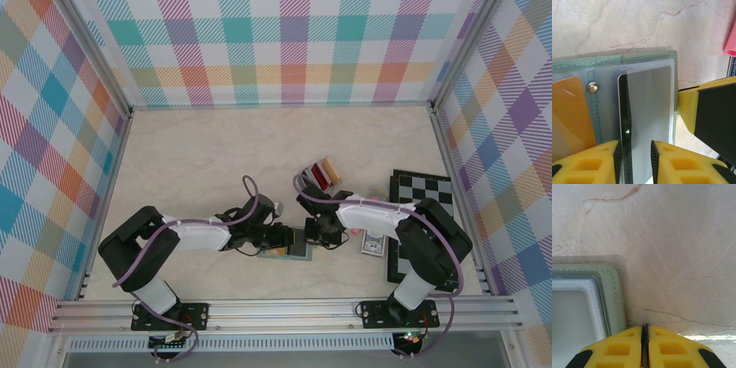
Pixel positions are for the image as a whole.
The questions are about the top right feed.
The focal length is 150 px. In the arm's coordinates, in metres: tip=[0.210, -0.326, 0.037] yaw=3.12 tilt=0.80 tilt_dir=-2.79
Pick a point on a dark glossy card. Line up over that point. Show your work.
Dark glossy card: at (649, 106)
Spot straight below the gripper: (622, 141)
Gap right in the image: about 0.027 m
Gap up in the image: about 0.019 m
Image right, in the arm's axes = (cos(yaw), sin(yaw)) = (cos(3.12), sin(3.12)) = (-1.000, 0.022)
Image up, in the arm's axes = (-sin(yaw), cos(yaw)) = (-0.022, -1.000)
Move = gap right * image right + gap up * image up = 0.027 * (-1.000, 0.022) + 0.019 * (-0.022, -1.000) = (-0.027, -0.018) m
New position = tip + move = (0.210, -0.326) + (-0.027, -0.018) = (0.183, -0.344) m
Length of the move = sqrt((-0.027)^2 + (-0.018)^2) = 0.032 m
Already lined up (within 0.02 m)? 0.032 >= 0.02, so no
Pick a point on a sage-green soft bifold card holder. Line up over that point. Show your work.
Sage-green soft bifold card holder: at (610, 59)
Spot straight below the gripper: (622, 141)
Gap right in the image: about -0.004 m
Gap up in the image: about 0.054 m
Image right, in the arm's axes = (cos(yaw), sin(yaw)) = (cos(3.12), sin(3.12)) = (-1.000, 0.022)
Image up, in the arm's axes = (-sin(yaw), cos(yaw)) = (-0.022, -1.000)
Move = gap right * image right + gap up * image up = -0.004 * (-1.000, 0.022) + 0.054 * (-0.022, -1.000) = (0.003, -0.054) m
New position = tip + move = (0.210, -0.326) + (0.003, -0.054) = (0.213, -0.380) m
Length of the move = sqrt(0.003^2 + (-0.054)^2) = 0.054 m
Already lined up (within 0.02 m)? 0.054 >= 0.02, so no
